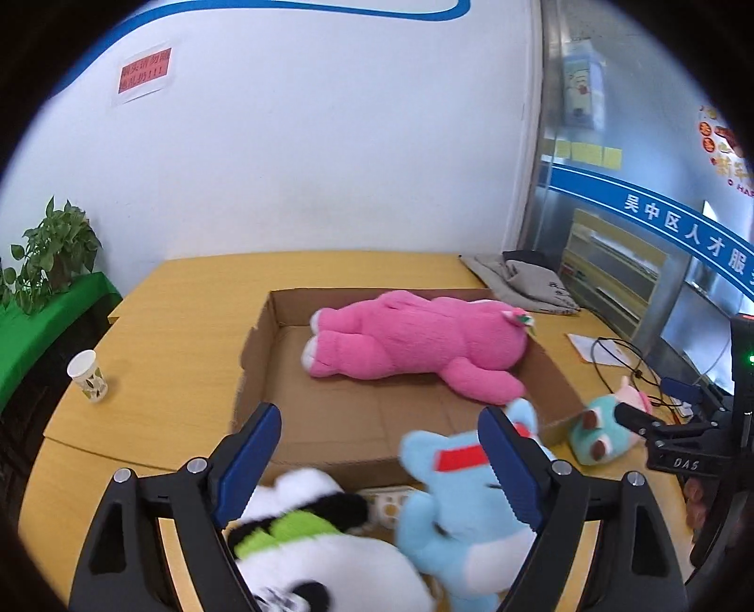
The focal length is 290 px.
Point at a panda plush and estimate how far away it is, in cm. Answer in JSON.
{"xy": [320, 551], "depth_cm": 14.9}
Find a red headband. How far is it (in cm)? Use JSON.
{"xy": [462, 458], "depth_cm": 20.6}
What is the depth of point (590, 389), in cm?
45.5
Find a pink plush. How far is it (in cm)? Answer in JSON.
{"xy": [414, 339], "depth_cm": 40.0}
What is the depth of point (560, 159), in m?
0.791
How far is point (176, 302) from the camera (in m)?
0.596
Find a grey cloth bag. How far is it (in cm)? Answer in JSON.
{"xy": [523, 282], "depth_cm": 71.9}
